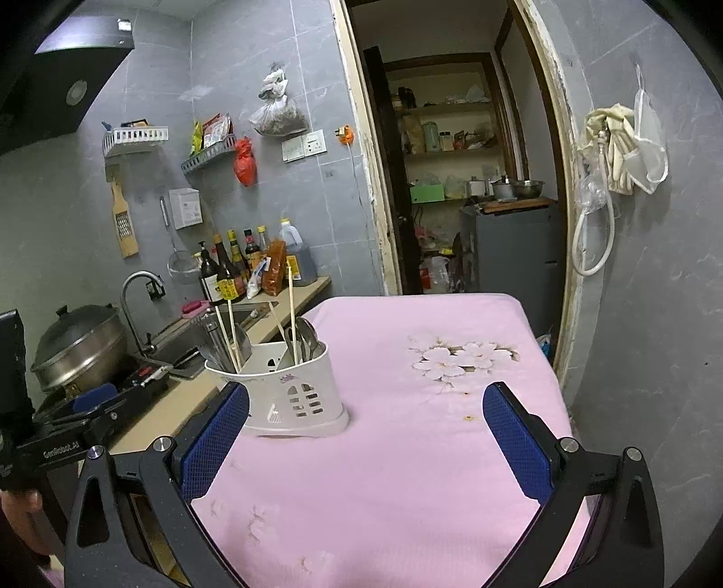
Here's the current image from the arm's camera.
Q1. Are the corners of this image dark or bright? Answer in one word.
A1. Dark

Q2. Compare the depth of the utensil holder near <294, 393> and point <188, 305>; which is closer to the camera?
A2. utensil holder near <294, 393>

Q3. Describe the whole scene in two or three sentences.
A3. This is a kitchen with grey tiled walls, where a table with a pink floral cover stands in front of a gripper with blue pads. A white basket of chopsticks and other utensils sits on the table, with a counter, sink, bottles and a large lidded pot to the left. An open doorway at the back leads to a small room with cluttered shelves, and gloves hang on the wall to the right.

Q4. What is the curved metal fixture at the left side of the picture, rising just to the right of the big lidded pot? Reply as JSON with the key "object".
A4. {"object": "faucet"}

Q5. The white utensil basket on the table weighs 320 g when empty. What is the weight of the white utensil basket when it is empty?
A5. The empty white utensil basket weighs 320 g.

